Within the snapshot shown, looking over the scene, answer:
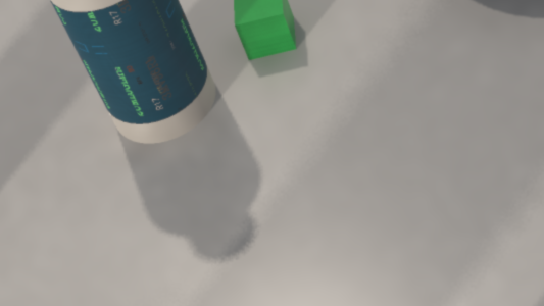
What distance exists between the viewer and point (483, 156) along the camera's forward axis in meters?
0.689

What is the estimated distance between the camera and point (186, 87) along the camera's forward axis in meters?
0.739

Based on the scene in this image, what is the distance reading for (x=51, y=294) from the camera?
0.706 meters

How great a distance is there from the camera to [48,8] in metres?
0.856

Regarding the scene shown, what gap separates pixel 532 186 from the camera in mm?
669

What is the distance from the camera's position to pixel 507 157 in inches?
26.93

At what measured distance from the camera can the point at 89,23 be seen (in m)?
0.695

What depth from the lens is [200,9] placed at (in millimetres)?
817

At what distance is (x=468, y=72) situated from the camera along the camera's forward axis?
2.385 ft
